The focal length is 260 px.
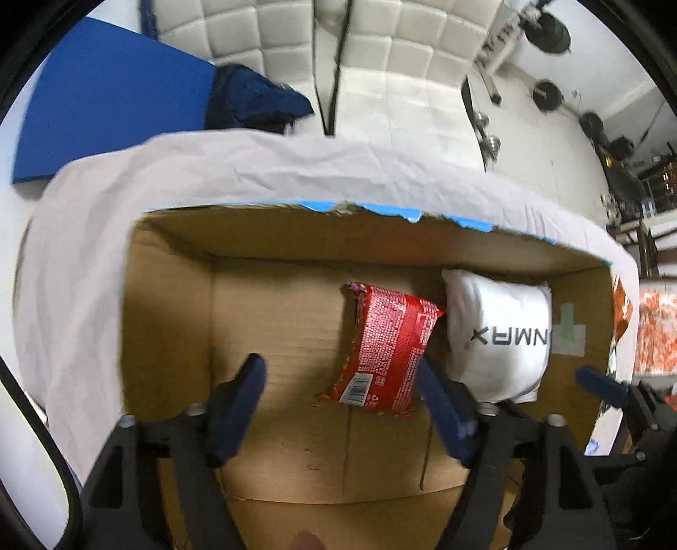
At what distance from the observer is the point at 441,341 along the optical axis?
209 millimetres

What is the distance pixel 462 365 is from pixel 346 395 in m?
0.086

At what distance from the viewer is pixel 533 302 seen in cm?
16.6

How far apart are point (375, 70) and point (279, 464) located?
2.970ft

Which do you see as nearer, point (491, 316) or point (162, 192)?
point (491, 316)

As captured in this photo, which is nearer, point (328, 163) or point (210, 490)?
point (210, 490)

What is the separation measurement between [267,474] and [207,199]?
255mm

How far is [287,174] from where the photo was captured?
20.8 cm

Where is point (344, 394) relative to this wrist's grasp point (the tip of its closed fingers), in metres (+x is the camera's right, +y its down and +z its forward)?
(0.003, 0.042, 0.044)

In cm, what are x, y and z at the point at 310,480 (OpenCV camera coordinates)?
(-2.7, 17.9, 19.1)

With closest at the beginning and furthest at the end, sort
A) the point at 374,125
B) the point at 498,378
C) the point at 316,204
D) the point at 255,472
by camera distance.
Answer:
the point at 316,204
the point at 498,378
the point at 255,472
the point at 374,125

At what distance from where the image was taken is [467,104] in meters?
0.927

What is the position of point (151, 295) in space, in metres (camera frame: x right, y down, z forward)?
(-0.104, 0.005, 0.116)

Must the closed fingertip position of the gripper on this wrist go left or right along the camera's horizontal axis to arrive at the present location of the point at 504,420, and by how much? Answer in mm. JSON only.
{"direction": "right", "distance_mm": 59}

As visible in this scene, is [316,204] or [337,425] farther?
[337,425]

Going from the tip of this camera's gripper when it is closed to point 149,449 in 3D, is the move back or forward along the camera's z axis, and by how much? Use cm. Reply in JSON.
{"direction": "back", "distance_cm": 7.2}

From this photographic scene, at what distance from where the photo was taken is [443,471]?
0.666 ft

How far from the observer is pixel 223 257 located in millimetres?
193

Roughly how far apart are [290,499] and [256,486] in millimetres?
35

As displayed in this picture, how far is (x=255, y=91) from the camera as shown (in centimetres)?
45.6

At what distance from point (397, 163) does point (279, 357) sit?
0.200m

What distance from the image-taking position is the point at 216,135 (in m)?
0.203

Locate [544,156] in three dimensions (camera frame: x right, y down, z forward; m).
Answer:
(1.350, -0.861, 1.148)

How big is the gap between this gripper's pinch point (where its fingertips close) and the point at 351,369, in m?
0.053

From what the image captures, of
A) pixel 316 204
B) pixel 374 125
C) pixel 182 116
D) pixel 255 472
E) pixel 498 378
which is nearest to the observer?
pixel 316 204

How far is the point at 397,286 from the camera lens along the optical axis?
21.0 cm

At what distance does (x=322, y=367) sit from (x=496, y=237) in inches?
6.16
